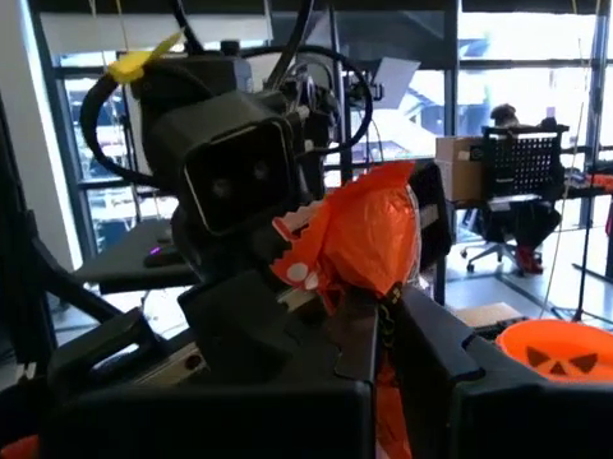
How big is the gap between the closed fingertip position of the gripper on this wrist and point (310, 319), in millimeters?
82

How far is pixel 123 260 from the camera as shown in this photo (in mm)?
1113

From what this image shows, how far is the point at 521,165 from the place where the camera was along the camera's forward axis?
7.563ft

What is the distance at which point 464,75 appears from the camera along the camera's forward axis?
3411 mm

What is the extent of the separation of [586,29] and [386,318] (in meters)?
4.554

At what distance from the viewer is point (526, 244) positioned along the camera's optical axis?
2.866 metres

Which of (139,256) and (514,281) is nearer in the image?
(139,256)

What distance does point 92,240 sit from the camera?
348.8 centimetres

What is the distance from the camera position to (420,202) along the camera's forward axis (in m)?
0.201

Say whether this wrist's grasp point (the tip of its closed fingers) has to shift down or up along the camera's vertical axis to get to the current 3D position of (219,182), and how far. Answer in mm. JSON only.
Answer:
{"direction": "up", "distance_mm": 37}

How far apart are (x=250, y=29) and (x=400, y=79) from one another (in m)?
1.223

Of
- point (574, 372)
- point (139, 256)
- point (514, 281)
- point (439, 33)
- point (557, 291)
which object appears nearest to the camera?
point (574, 372)

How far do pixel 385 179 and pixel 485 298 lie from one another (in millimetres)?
3010

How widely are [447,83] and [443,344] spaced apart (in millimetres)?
3751

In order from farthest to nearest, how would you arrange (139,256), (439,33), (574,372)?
(439,33) > (139,256) > (574,372)

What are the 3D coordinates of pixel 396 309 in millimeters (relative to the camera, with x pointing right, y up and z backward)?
(20, -17, -89)

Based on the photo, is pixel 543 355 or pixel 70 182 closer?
pixel 543 355

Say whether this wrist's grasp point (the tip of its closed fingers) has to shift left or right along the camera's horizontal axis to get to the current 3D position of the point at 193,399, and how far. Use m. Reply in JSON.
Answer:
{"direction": "left", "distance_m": 0.032}

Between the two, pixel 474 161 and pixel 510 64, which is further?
pixel 510 64

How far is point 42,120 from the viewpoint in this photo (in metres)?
3.072

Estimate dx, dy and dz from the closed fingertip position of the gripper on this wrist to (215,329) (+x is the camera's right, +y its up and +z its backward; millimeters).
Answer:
(-55, -17, -44)

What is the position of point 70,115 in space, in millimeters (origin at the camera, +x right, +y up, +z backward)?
(-1752, 857, -3292)

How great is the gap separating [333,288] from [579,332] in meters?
0.547

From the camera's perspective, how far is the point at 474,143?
2333 millimetres

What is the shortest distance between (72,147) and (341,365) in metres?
3.782

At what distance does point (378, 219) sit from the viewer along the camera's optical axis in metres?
0.095

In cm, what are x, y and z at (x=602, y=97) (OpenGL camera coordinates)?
(272.7, 122.4, -352.0)
